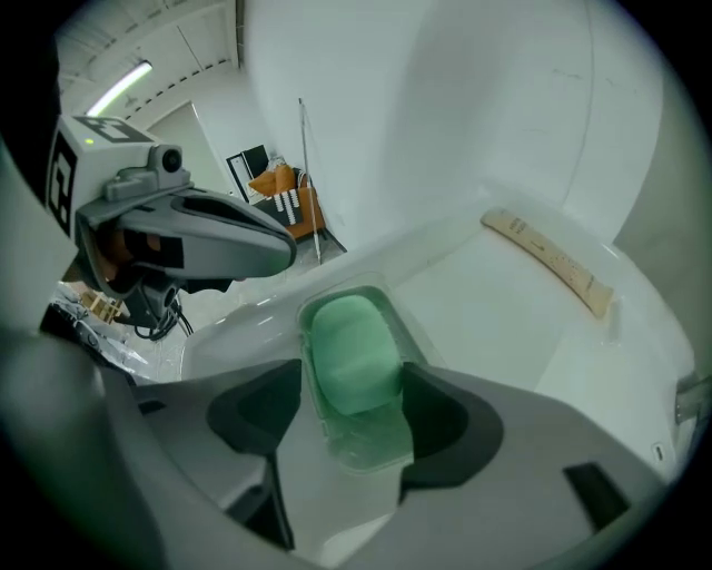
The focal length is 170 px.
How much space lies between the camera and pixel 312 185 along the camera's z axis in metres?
1.137

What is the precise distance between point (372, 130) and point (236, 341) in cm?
60.2

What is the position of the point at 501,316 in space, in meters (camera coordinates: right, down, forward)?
(0.139, 0.032, 0.127)

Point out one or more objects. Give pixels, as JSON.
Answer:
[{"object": "clear plastic soap dish", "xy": [363, 451]}, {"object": "flat beige strip", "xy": [551, 261]}]

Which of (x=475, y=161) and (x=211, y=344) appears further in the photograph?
(x=475, y=161)

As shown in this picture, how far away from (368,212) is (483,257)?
586mm

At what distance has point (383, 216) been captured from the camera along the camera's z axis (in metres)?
0.603

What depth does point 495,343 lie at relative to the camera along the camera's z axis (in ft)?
0.376

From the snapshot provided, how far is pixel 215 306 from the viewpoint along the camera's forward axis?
49.01 inches

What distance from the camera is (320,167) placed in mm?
894

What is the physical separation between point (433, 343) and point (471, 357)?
34mm

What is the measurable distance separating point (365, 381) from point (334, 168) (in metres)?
0.926

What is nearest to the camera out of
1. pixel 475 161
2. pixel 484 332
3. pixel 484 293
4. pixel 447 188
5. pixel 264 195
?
pixel 484 332

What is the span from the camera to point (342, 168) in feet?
2.268

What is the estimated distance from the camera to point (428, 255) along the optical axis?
185 millimetres

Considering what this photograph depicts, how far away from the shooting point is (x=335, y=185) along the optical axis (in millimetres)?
843

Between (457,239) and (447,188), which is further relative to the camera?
(447,188)

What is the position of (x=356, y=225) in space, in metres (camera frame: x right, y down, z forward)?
(0.015, -0.303, 0.859)
